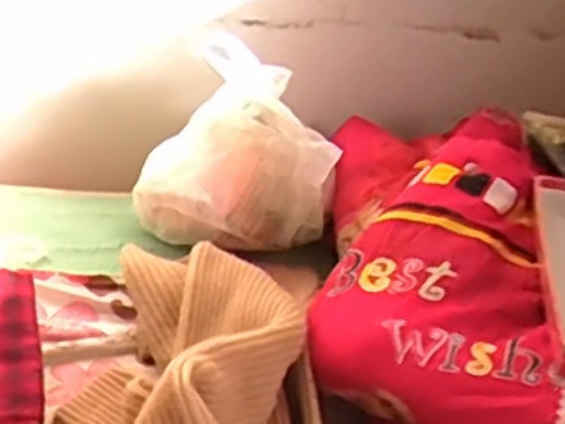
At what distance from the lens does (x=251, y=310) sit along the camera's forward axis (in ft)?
2.77

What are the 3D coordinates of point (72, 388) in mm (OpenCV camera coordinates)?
(-208, 175, 835)

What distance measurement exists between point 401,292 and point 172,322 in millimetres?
235

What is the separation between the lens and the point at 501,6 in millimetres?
1220

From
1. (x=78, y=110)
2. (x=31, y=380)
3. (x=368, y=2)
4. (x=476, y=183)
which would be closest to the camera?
(x=31, y=380)

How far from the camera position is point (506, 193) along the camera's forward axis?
899 millimetres

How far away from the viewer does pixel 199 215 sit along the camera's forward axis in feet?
3.24

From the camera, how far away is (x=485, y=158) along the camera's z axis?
0.92 m

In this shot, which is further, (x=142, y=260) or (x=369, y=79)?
(x=369, y=79)

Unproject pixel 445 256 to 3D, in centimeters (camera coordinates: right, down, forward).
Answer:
(15.0, 4.1, 83.4)

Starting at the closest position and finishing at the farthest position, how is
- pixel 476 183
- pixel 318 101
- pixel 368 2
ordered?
pixel 476 183 < pixel 368 2 < pixel 318 101

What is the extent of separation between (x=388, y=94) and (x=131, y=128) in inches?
16.85

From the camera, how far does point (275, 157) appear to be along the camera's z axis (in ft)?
3.16

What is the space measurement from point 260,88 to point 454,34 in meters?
0.42

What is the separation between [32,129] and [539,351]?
0.89 metres

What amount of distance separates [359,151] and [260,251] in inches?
7.30

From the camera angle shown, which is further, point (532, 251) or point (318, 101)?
point (318, 101)

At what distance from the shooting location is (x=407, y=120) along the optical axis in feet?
5.11

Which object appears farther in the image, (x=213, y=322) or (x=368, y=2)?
(x=368, y=2)

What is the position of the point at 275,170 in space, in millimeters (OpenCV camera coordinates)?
(-8, -46, 973)

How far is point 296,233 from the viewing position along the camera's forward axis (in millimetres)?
1033

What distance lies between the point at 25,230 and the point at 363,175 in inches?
16.55

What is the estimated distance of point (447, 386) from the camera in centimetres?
74.0
